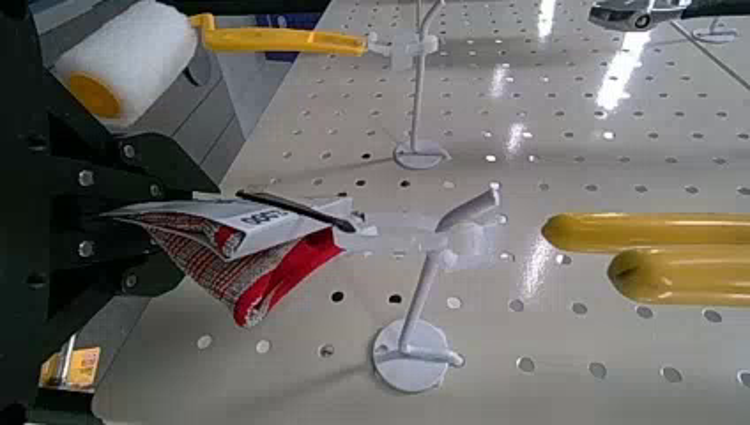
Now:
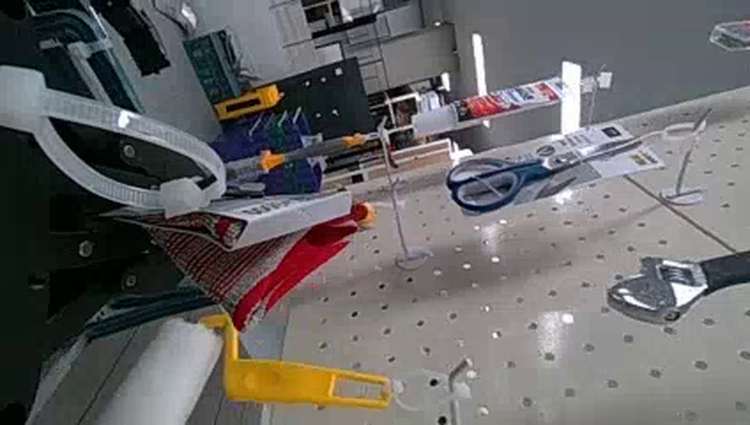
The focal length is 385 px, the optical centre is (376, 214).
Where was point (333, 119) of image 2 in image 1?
out of view
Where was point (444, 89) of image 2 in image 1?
out of view
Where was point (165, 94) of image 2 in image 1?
out of view
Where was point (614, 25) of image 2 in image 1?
out of view
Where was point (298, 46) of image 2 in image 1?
out of view
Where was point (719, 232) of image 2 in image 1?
[732, 64]
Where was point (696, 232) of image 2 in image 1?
[709, 61]
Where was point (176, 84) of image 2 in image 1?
out of view
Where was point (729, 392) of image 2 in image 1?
[666, 151]
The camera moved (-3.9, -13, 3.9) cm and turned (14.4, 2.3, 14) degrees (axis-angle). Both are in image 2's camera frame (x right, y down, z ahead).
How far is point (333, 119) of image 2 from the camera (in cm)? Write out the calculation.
Same point in image 1: out of view, so can't triangulate
Estimated depth ~ 318.9 cm
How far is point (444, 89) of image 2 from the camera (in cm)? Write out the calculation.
Same point in image 1: out of view, so can't triangulate
Estimated depth ~ 543.7 cm
